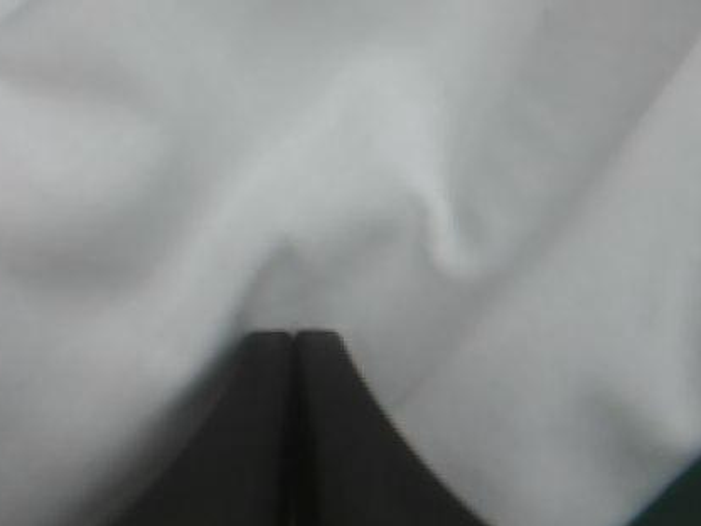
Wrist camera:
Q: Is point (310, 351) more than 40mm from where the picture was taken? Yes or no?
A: Yes.
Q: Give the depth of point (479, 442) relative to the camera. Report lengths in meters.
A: 0.130m.
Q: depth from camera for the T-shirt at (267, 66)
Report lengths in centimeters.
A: 12.2cm.
